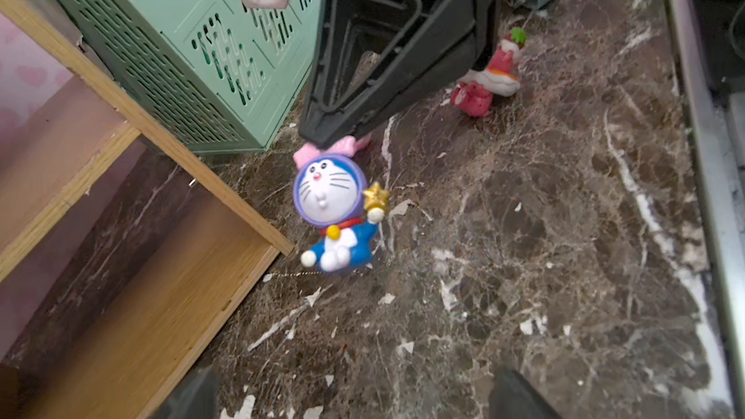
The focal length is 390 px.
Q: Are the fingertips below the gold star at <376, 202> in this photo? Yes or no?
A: Yes.
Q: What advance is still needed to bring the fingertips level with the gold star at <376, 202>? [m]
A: I'd say 0.06 m.
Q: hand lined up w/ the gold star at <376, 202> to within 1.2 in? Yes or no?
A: yes
